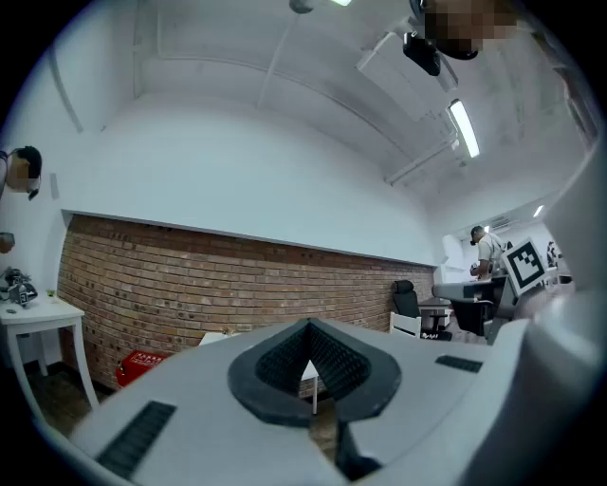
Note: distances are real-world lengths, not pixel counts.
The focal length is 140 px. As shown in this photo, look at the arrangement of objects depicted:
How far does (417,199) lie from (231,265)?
381.4 centimetres

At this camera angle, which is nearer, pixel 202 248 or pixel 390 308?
pixel 202 248

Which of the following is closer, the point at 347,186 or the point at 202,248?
the point at 202,248

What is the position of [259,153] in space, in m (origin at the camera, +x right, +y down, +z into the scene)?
(-0.414, -0.825, 1.135)

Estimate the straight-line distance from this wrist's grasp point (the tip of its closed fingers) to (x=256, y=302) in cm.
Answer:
99.2

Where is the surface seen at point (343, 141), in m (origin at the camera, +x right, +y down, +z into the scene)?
(0.579, -1.538, 1.838)

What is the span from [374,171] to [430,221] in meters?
2.084

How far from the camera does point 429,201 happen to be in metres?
2.817

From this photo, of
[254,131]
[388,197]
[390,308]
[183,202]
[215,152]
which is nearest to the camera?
[183,202]

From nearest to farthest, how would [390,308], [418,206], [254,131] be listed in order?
[254,131] → [390,308] → [418,206]

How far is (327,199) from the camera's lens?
1351 mm

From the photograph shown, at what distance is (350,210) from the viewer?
57.70 inches

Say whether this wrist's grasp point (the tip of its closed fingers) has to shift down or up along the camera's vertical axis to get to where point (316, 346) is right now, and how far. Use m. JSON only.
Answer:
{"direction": "down", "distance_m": 0.022}

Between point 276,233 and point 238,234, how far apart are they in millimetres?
266

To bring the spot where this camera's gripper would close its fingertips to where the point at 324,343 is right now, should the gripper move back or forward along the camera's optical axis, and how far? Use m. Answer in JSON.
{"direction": "back", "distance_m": 0.028}

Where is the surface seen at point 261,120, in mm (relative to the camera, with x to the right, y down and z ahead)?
(-487, -1383, 1257)

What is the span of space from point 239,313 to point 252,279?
0.260m

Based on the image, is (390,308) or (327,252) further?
(390,308)

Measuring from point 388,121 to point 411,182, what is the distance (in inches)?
58.35

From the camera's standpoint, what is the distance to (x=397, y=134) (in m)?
1.632

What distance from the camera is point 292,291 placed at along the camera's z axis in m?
1.100

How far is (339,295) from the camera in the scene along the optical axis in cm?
127.8

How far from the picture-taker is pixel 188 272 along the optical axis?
80.4cm

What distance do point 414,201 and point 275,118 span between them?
305.1 cm

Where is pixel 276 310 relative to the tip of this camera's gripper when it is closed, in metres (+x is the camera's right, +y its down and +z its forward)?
(-0.223, 0.446, 0.893)

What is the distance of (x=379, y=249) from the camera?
60.20 inches

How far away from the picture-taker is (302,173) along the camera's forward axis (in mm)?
1294
